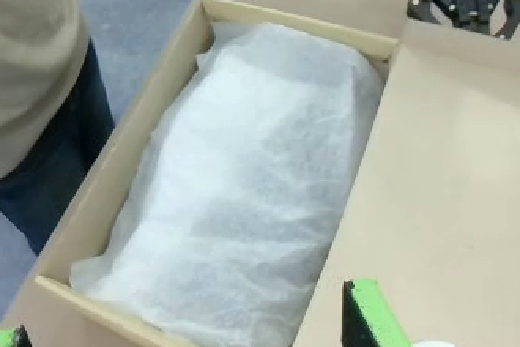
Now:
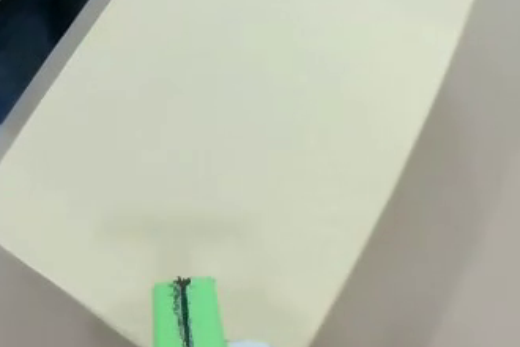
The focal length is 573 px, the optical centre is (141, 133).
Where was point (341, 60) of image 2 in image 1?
[295, 131]
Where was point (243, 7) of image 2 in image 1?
[219, 106]
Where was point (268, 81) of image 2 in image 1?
[242, 154]
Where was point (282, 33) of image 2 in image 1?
[249, 120]
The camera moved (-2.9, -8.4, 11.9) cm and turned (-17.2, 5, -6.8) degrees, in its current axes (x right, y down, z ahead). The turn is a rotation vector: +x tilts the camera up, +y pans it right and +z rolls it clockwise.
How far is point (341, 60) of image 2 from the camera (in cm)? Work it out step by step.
Same point in image 1: (295, 131)
Lens distortion: too large to triangulate
Depth ≈ 34.4 cm
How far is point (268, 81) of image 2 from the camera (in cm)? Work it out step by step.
Same point in image 1: (242, 154)
Lens distortion: small
Corrected for the turn = (242, 154) rotated by (17.2, -5, 6.8) degrees = (200, -11)
Parallax in y = -11 - 81 = -92 px
Pixels from centre = -11 - 133 = -144 px
Depth = (focal length * move down - pixels from centre * move ahead) / parallax = (573 * (-8.4) - (-144) * 11.9) / (-92) = (-4813.2 - (-1713.6)) / (-92) = -3099.6 / (-92) = 33.7 cm
